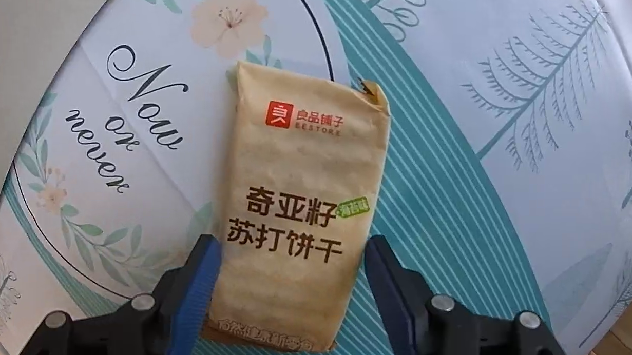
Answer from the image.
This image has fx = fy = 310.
[request] what depth is the cracker packet at column 309, row 147 at
(in cm) No need to be exact.
[reply] 11
[request] Measured side to side, is the cracker packet at column 309, row 147 larger than 4.1 cm?
[reply] Yes.
